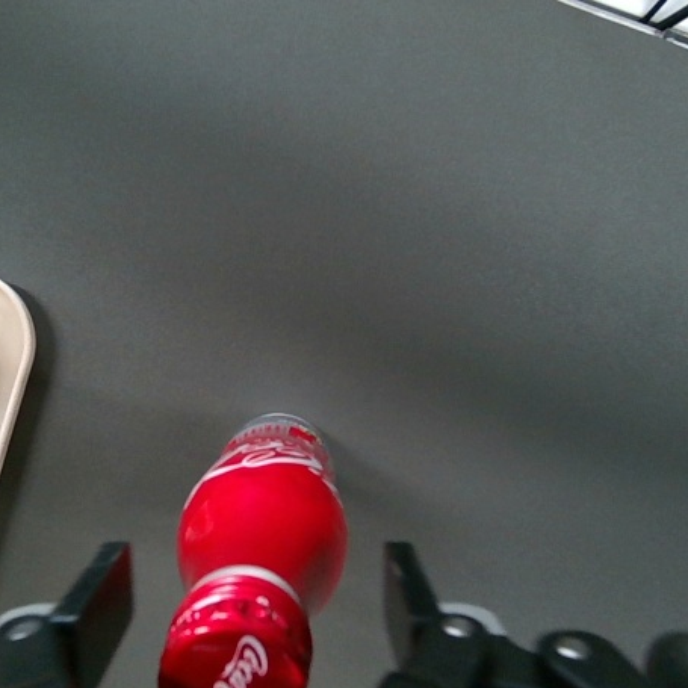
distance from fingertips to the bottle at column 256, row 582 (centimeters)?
4.5
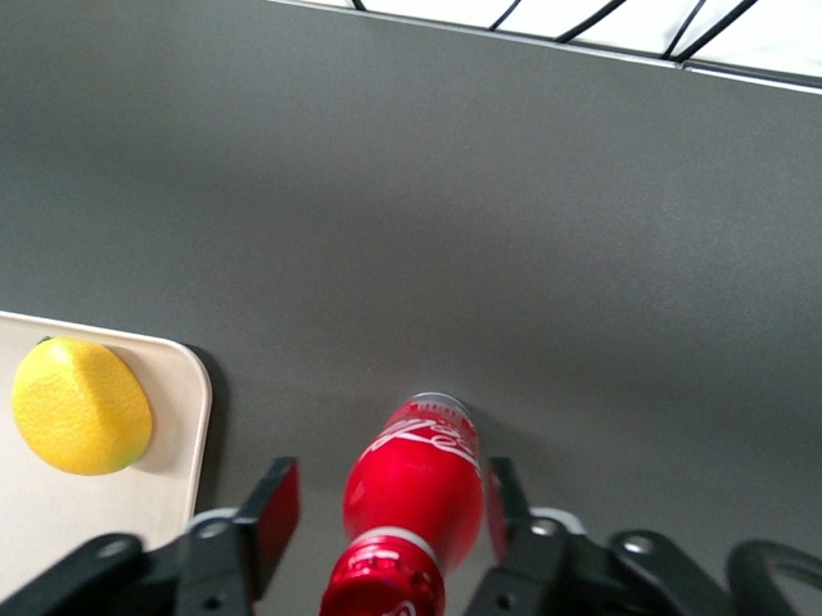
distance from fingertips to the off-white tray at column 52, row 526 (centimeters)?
27.5
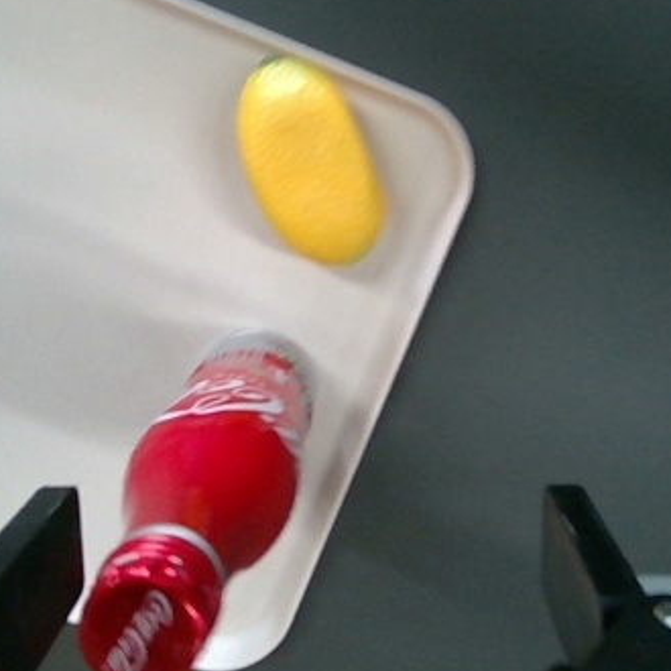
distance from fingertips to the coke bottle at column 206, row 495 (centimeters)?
6.3
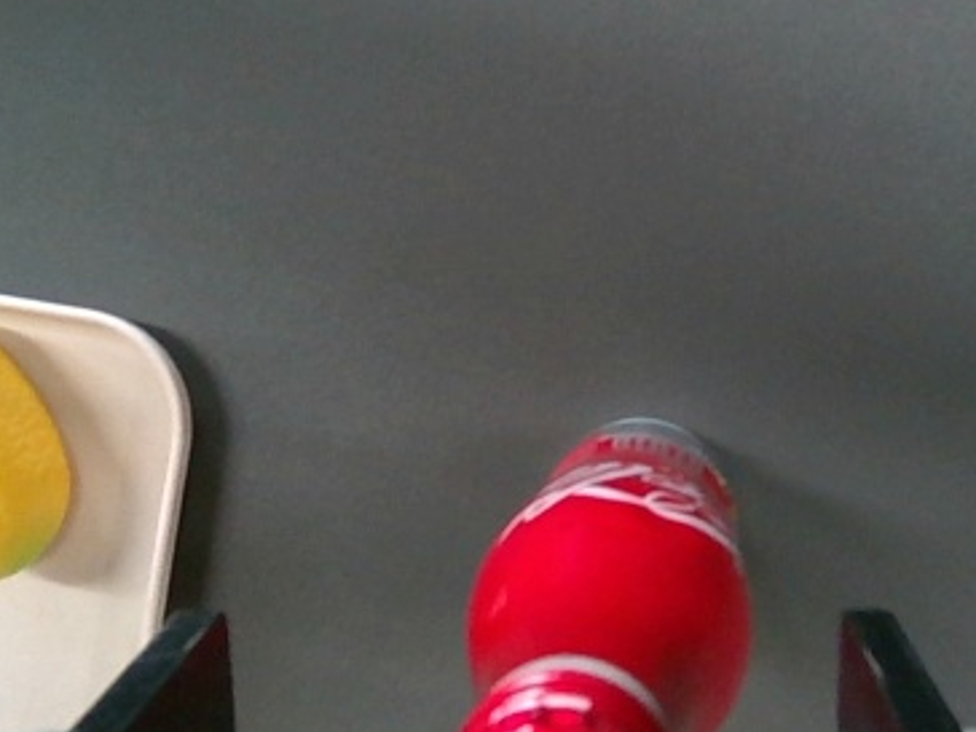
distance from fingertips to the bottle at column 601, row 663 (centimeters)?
2.6
